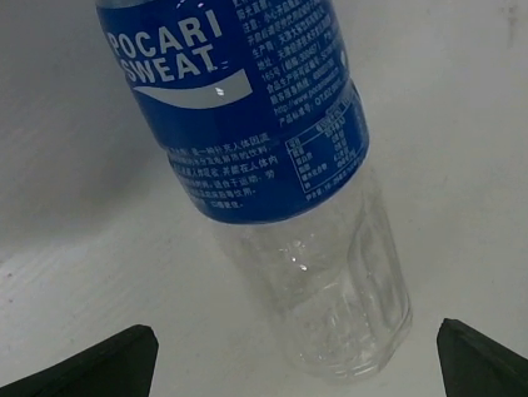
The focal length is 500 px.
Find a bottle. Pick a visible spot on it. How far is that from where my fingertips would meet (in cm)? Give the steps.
Where the fingertips would meet: at (295, 335), depth ≈ 14.9 cm
Bottle: at (230, 54), depth ≈ 11.8 cm
Ahead = object depth - fingertip depth = 11.8 - 14.9 = -3.1 cm
Right of the fingertips ≈ -1.4 cm
Down from the fingertips ≈ -7.1 cm
Straight-line distance = sqrt(ahead^2 + right^2 + down^2) = sqrt((-3.1)^2 + (-1.4)^2 + (-7.1)^2) = 7.9 cm
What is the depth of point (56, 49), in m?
0.147
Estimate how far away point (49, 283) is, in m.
0.179
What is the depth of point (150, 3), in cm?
11.4
